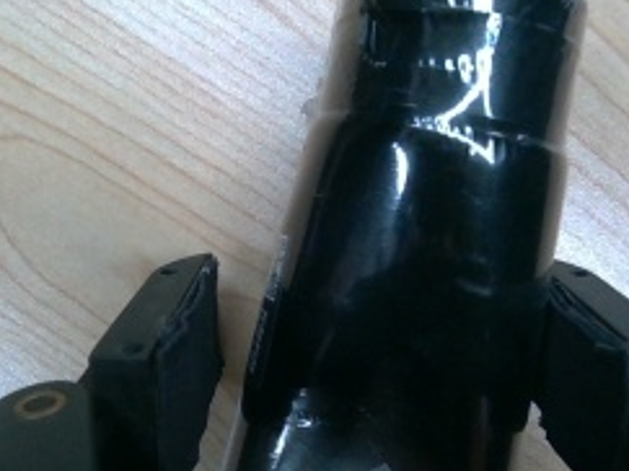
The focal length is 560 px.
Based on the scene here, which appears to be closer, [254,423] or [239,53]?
[254,423]

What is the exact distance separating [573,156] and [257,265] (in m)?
0.066

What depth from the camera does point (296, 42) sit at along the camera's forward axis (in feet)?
0.373

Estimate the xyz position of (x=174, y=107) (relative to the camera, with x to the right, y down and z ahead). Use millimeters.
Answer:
(-27, -25, 112)

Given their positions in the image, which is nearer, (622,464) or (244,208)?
(622,464)

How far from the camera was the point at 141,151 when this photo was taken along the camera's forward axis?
111 mm

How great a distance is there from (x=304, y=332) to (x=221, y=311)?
0.141 ft

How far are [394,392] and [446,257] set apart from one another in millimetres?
17

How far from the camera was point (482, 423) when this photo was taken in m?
0.068

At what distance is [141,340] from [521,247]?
0.158ft

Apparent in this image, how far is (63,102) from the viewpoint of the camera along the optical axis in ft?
0.367

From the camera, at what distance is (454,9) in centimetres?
6.9

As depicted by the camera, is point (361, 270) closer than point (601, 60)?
Yes

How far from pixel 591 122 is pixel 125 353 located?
9.8 cm

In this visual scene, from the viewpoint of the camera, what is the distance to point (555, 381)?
78 millimetres

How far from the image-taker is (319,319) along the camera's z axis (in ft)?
0.225

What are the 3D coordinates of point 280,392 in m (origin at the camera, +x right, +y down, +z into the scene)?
(-0.004, 0.019, 0.069)

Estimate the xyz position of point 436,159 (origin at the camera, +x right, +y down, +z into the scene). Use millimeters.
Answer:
(15, -9, 68)

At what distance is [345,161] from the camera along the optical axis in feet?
0.232

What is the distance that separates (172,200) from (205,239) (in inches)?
0.40

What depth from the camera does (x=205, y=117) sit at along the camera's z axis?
11.2cm
